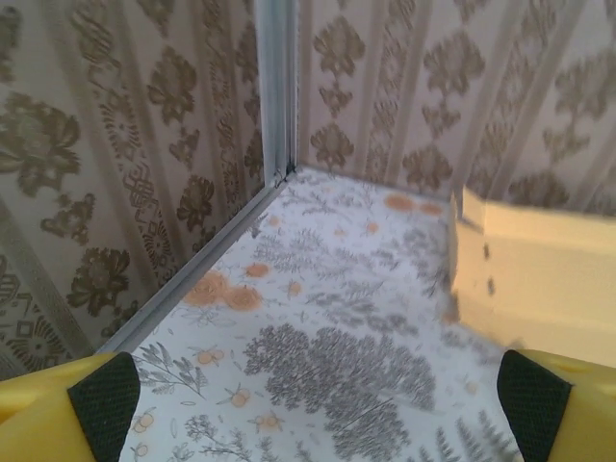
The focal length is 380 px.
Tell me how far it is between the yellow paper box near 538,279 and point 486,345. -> The real-world distance between the yellow paper box near 538,279 and point 486,345 is approximately 10.6 cm.
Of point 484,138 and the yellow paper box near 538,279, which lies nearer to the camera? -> In the comparison between point 484,138 and the yellow paper box near 538,279, the closer to the camera is the yellow paper box near 538,279.
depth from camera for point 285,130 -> Along the camera's viewing axis, point 285,130 is 54.3 cm out.
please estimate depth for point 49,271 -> The estimated depth of point 49,271 from the camera is 29.4 cm.
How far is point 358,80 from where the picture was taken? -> The camera sees point 358,80 at a depth of 48.5 cm.
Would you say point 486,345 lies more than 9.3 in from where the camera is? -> yep
